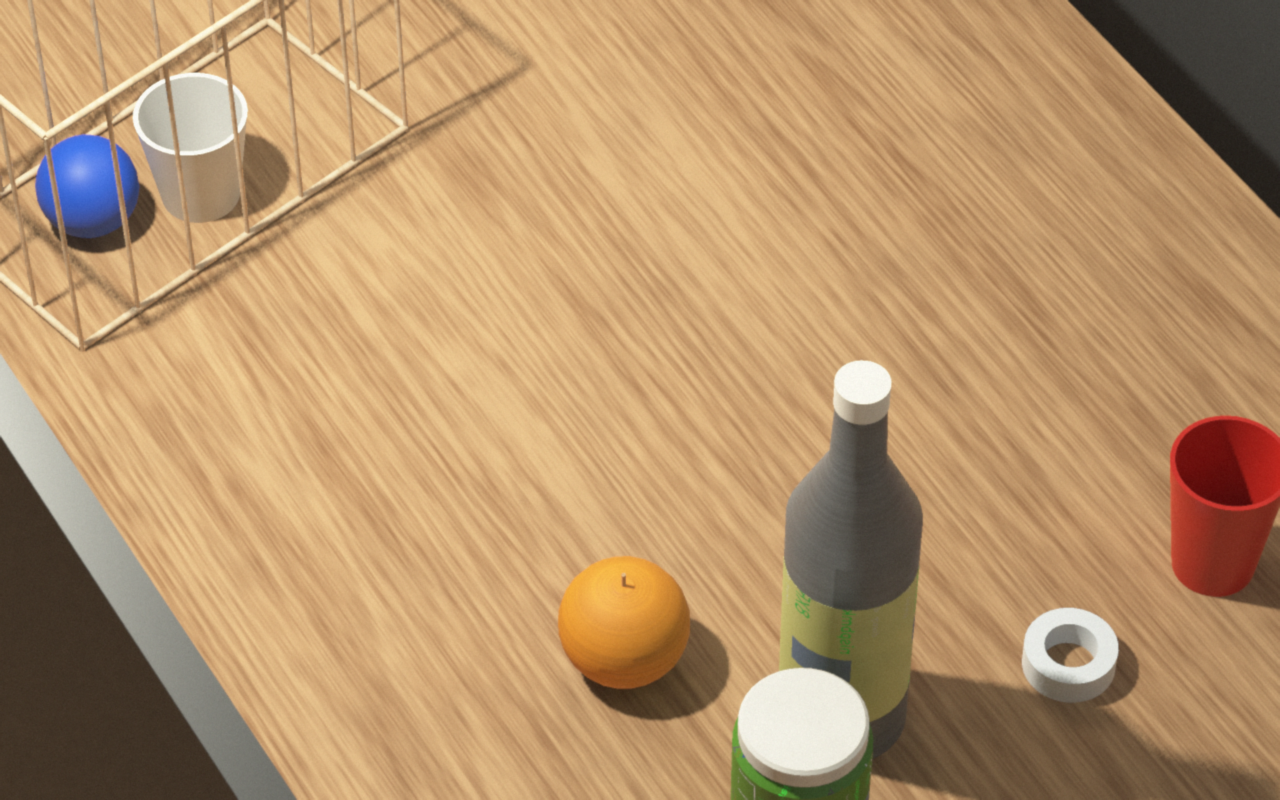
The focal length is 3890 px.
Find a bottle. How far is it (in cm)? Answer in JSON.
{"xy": [855, 558], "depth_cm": 211.8}
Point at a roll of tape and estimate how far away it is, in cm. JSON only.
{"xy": [1077, 633], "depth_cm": 231.1}
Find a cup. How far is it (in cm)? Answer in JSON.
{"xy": [196, 144], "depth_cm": 255.5}
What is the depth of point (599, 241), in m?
2.528
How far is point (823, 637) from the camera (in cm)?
217.4
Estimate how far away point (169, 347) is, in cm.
247.0
